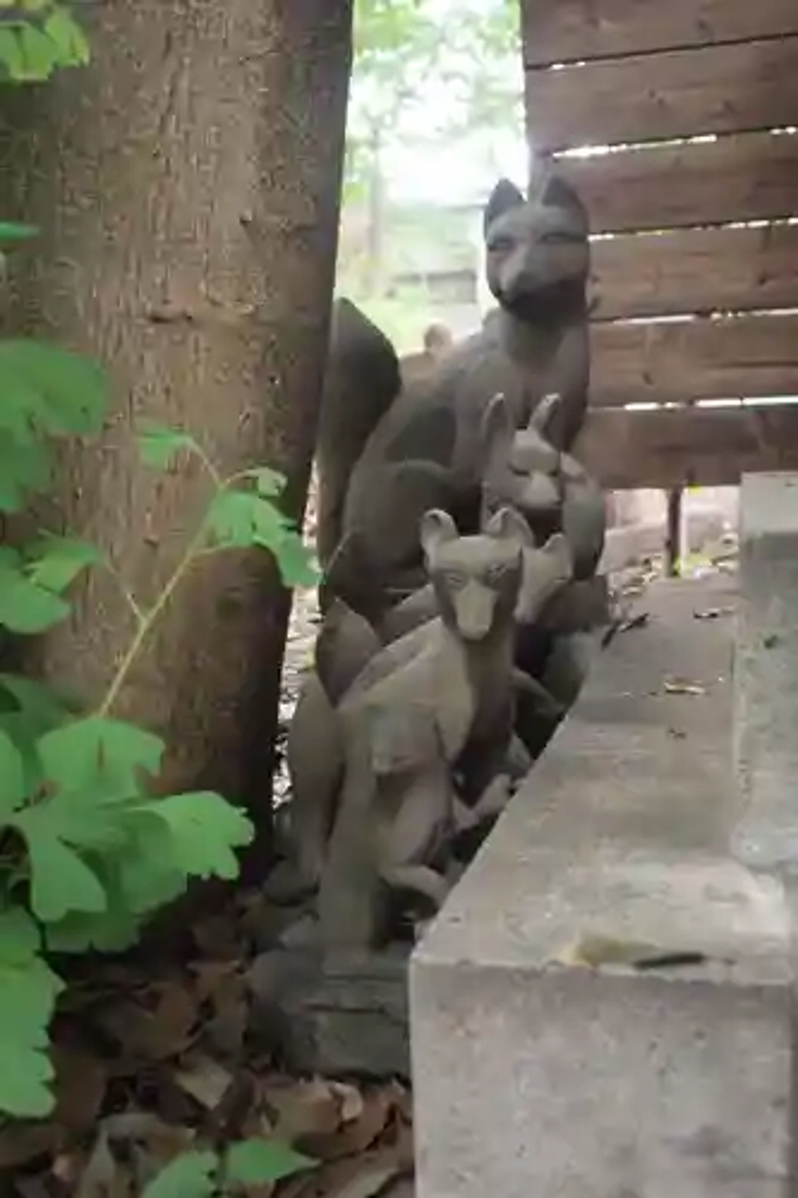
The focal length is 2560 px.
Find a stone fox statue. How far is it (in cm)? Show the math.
Location: (463, 386)
Edge pixels: (324, 564), (583, 209)
Apparent span = sqrt((583 - 324)**2 + (564 - 209)**2) = 439 px
Real span ~ 35.8 cm
Distance = focal length * real span / apparent span = 2560 * 35.8 / 439 = 208.8 cm
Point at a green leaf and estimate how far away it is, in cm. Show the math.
Location: (99, 755)
Edge pixels: (41, 755), (161, 755)
Apparent span = 161 - 41 = 120 px
Real span ~ 7.0 cm
Distance = focal length * real span / apparent span = 2560 * 7.0 / 120 = 149.3 cm
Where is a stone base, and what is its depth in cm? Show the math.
Location: (334, 1012)
Edge pixels: (252, 988), (408, 1031)
Apparent span = sqrt((408 - 252)**2 + (1031 - 988)**2) = 162 px
Real span ~ 11.1 cm
Distance = focal length * real span / apparent span = 2560 * 11.1 / 162 = 175.4 cm
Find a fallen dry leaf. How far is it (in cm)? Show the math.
Location: (621, 954)
Edge pixels: (554, 954), (703, 957)
Apparent span = sqrt((703 - 554)**2 + (957 - 954)**2) = 149 px
Real span ~ 8.2 cm
Distance = focal length * real span / apparent span = 2560 * 8.2 / 149 = 140.9 cm
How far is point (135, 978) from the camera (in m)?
1.842
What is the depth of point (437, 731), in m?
1.755
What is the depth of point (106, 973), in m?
1.836
